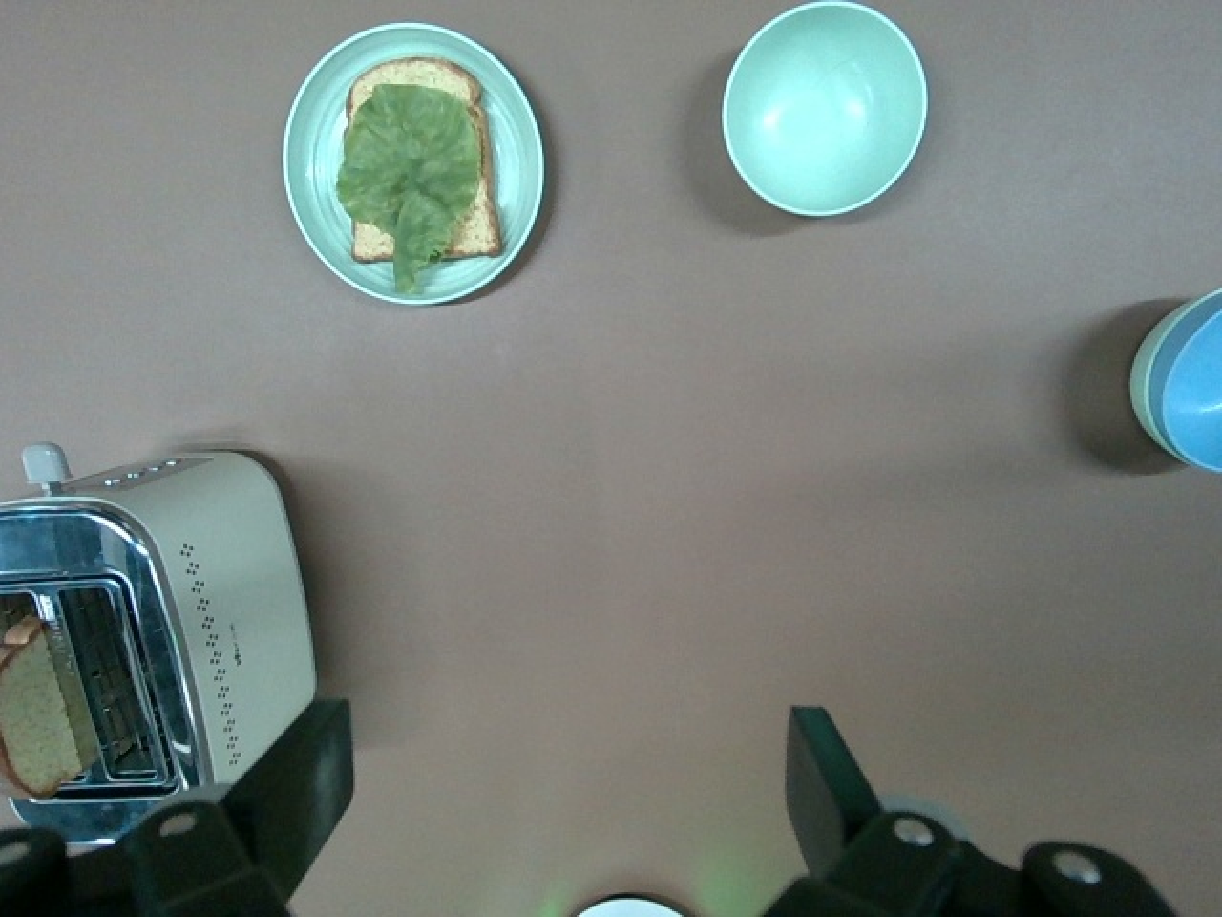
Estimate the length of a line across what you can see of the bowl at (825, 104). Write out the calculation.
Actual size ≈ 13.5 cm
Opposite edges: (722, 107), (927, 107)
Apparent size = 927 - 722 = 205 px
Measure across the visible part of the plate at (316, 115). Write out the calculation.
Actual size ≈ 19.9 cm
Opposite edges: (283, 164), (543, 164)
Apparent size = 543 - 283 = 260 px
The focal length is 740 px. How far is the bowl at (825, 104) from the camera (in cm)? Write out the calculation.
Depth = focal length · actual size / apparent size = 740 · 13.5 / 205 = 48.7 cm
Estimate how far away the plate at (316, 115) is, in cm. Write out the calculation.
Depth = focal length · actual size / apparent size = 740 · 19.9 / 260 = 56.6 cm
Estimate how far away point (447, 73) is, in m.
0.535
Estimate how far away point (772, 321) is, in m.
0.575
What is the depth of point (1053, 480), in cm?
58.4
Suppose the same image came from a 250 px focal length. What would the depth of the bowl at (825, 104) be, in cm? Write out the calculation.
Depth = focal length · actual size / apparent size = 250 · 13.5 / 205 = 16.5 cm
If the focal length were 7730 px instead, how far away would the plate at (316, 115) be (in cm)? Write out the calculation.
Depth = focal length · actual size / apparent size = 7730 · 19.9 / 260 = 591.6 cm
